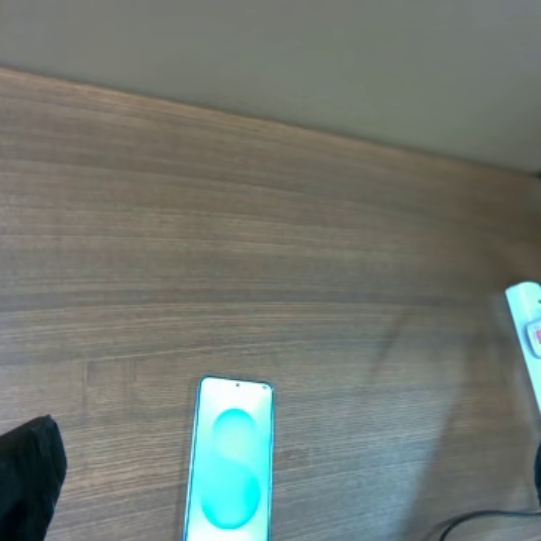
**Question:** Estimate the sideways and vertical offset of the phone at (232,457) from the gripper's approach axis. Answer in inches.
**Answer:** Left: 2.5 inches / down: 9.7 inches.

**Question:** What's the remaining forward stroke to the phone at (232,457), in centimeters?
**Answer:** 22.6 centimeters.

